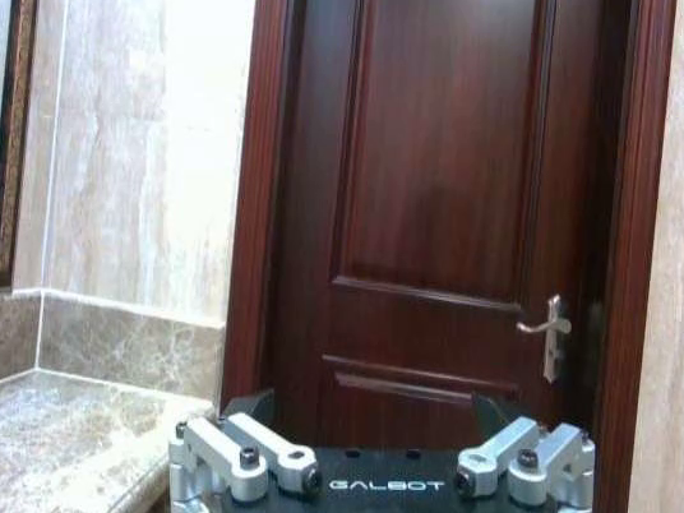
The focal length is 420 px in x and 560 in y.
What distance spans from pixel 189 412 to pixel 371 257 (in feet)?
1.48

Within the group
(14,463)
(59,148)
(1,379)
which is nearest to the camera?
(14,463)

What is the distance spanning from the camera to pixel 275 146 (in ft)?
2.80

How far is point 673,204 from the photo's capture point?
829mm

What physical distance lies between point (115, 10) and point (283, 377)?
0.70 metres

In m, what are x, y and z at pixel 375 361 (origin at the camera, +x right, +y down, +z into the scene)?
(0.077, 0.180, 0.940)

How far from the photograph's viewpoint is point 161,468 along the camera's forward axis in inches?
23.70

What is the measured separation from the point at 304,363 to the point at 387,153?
1.331ft

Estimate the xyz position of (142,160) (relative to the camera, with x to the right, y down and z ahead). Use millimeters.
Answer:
(-421, -152, 882)

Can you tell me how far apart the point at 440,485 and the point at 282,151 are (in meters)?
0.81

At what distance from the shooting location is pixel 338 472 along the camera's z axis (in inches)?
5.08

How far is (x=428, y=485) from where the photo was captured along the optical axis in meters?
0.12

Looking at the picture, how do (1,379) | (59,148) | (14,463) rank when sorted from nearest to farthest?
(14,463), (1,379), (59,148)

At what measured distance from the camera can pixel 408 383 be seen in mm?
937

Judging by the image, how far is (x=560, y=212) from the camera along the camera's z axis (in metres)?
0.93

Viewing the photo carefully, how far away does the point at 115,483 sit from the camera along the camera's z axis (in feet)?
1.78

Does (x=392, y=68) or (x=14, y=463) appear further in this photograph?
(x=392, y=68)

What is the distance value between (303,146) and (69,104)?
0.50 meters

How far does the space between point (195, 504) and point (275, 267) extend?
29.51 inches

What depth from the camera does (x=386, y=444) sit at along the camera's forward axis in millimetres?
937

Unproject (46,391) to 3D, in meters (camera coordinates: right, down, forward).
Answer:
(-0.544, 0.186, 0.766)

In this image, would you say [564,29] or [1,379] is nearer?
[1,379]
